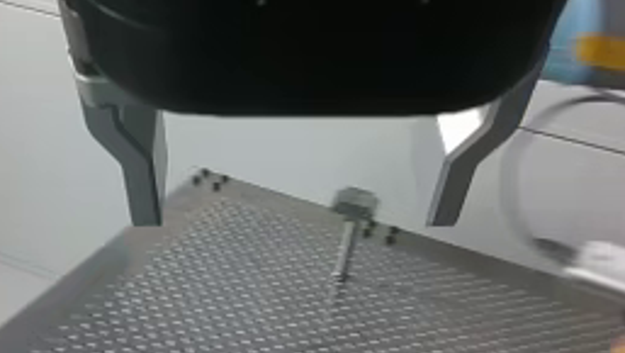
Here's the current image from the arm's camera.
Query: What's the 3D distance the spot at pixel column 86, row 205 to the spot at pixel column 473, row 256? (Unit: feet) Round it.
Result: 4 feet.
Query: Compute the norm of the vector from the spot at pixel column 52, row 142 to the spot at pixel column 295, row 161.
(A) 2 feet
(B) 4 feet
Result: A
Query: Let me know the depth of the spot at pixel column 52, row 142.
(A) 12 feet
(B) 1 foot
(C) 3 feet
(D) 6 feet
Result: D
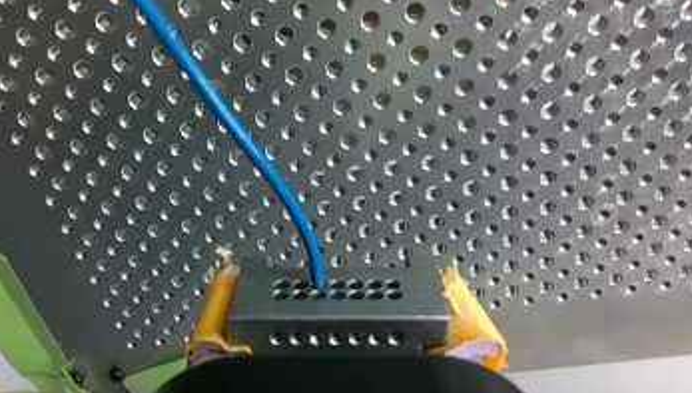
Query: What's the 3D distance the dark perforated connector near column 338, row 304 to the spot at pixel column 184, row 330? (Unit: feet) Round it.
Result: 1 foot.
Query: Let me know the depth of the spot at pixel column 619, row 50.
(A) 1 foot
(B) 2 feet
Result: A
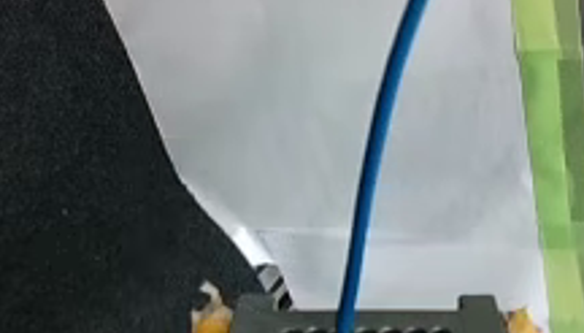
Query: Let me know the depth of the spot at pixel column 314, row 171.
(A) 1 foot
(B) 2 feet
Result: B
